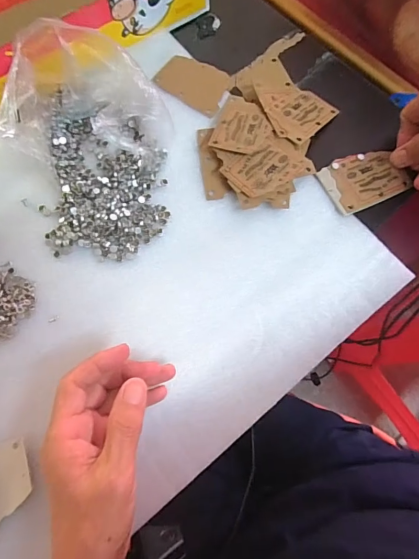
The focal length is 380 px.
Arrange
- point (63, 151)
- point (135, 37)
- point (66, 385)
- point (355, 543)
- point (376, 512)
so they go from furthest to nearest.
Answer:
point (135, 37) → point (63, 151) → point (376, 512) → point (355, 543) → point (66, 385)

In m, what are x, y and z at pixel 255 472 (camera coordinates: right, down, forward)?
(0.051, 0.218, 0.435)

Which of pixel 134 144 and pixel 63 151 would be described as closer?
pixel 134 144

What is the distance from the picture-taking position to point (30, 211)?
0.368 m

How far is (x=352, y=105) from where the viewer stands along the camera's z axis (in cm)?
41.3

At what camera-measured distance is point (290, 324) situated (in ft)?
1.090

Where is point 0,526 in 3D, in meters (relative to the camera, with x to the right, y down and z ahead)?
(-0.157, 0.185, 0.291)

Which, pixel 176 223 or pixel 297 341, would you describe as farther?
pixel 176 223

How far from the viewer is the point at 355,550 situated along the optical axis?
0.283 meters

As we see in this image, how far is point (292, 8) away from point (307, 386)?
870 millimetres

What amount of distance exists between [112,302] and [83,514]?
6.45 inches

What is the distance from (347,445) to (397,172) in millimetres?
302

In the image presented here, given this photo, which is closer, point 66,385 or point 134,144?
point 66,385

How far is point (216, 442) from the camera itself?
31.2 cm

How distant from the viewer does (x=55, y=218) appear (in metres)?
0.365

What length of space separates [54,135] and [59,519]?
32.6 centimetres

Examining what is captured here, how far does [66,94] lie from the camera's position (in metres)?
0.368

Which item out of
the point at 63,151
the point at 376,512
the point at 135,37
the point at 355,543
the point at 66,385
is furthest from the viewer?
the point at 135,37

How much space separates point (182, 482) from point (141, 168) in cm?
27.8

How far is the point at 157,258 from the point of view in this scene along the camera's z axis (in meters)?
0.354

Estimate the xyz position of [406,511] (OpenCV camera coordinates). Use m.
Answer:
(0.166, 0.195, 0.324)

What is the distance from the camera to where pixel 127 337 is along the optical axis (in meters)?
0.335

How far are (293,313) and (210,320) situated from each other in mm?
73
